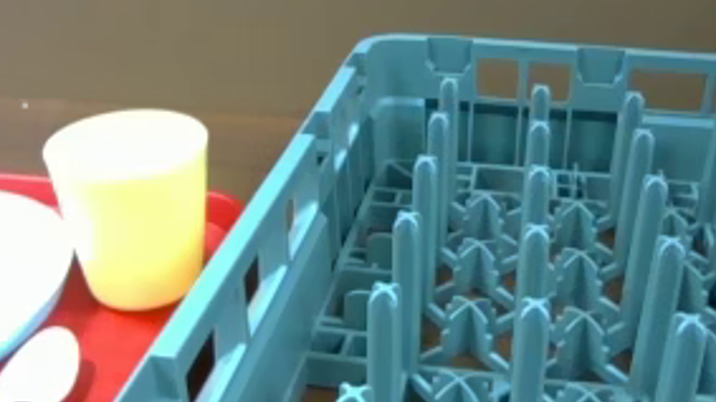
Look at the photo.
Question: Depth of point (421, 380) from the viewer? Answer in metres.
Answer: 0.348

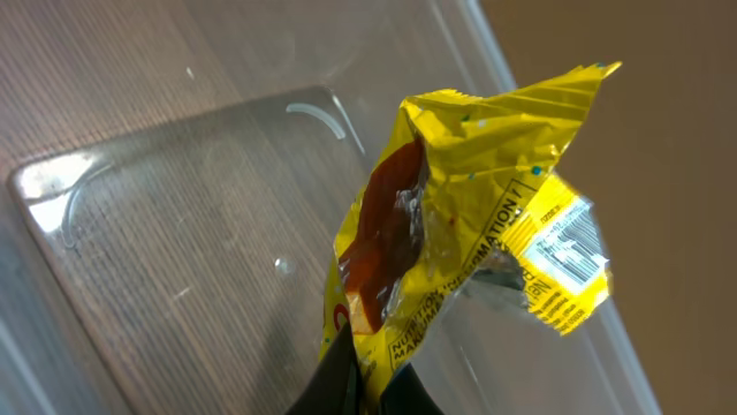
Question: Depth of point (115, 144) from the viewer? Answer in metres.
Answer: 0.160

